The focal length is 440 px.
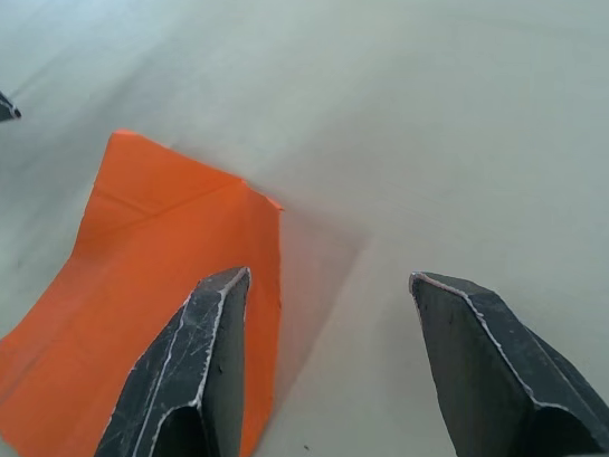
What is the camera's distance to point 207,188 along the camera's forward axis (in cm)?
18.1

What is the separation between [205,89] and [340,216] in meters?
0.123

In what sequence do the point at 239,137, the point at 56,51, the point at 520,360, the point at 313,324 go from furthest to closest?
the point at 56,51 > the point at 239,137 > the point at 313,324 > the point at 520,360

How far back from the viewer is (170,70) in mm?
258

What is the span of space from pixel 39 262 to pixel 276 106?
14.2 centimetres

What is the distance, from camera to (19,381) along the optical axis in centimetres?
17.5

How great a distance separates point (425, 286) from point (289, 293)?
6.0 centimetres

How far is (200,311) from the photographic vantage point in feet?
0.241

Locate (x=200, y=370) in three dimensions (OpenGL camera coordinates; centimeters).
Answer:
(-1.5, -2.0, -6.3)

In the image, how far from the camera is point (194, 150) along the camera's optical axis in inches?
8.27

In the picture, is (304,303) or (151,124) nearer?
(304,303)

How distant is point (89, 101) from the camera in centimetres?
27.9

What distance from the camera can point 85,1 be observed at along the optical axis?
361 mm

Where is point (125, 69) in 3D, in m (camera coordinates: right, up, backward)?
(-0.116, 0.103, -0.281)

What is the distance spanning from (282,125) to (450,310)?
0.134 m

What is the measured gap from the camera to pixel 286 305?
0.145m

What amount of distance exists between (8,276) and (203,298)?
0.650ft

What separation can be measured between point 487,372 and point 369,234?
84 millimetres

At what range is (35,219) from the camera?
0.237m

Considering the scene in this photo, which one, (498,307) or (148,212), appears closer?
(498,307)

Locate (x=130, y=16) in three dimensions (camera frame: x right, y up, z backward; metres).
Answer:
(-0.128, 0.156, -0.317)

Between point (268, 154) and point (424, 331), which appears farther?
point (268, 154)

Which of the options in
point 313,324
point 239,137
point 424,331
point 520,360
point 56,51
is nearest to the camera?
point 520,360
